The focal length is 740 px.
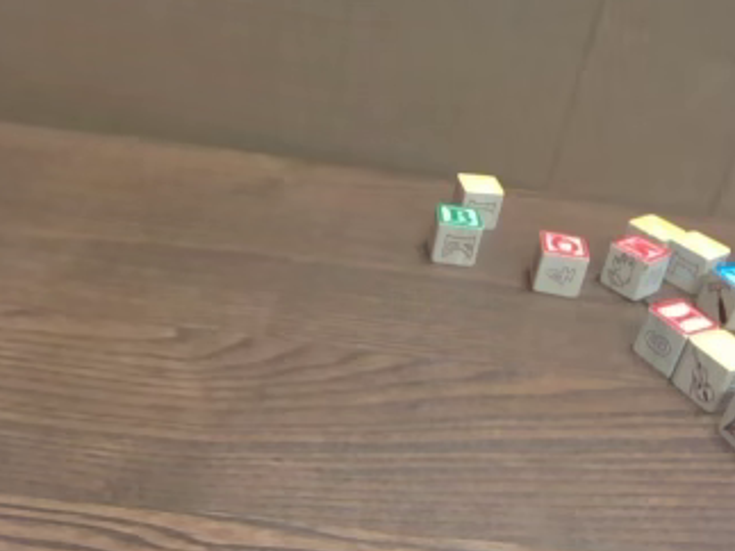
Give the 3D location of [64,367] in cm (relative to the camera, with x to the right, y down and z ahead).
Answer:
(-14.7, 4.5, 35.7)

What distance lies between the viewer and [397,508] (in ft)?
1.029

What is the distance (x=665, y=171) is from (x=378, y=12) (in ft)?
0.898

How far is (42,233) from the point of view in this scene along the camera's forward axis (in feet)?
1.503

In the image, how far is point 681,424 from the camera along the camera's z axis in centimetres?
38.9

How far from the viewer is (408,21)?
0.564m

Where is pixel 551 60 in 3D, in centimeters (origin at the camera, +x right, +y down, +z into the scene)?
(14.4, -16.8, 57.5)

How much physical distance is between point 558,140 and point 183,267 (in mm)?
331

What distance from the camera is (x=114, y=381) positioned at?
0.354 metres

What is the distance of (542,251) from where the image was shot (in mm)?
474

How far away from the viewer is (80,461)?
310 millimetres

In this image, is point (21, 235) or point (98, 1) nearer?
point (21, 235)

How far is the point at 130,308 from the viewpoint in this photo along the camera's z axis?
0.406m

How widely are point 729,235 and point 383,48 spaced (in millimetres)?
321

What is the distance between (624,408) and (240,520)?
0.697 feet

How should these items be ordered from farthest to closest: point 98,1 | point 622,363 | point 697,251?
point 98,1
point 697,251
point 622,363

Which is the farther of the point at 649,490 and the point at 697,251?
the point at 697,251

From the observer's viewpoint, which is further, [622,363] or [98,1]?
[98,1]

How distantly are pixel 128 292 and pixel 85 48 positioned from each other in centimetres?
26.9

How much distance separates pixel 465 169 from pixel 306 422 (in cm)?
33.8

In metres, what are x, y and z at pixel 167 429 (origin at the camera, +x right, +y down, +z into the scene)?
(-0.090, 0.069, 0.333)

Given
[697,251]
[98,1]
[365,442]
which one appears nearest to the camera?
[365,442]

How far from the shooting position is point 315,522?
0.990 feet
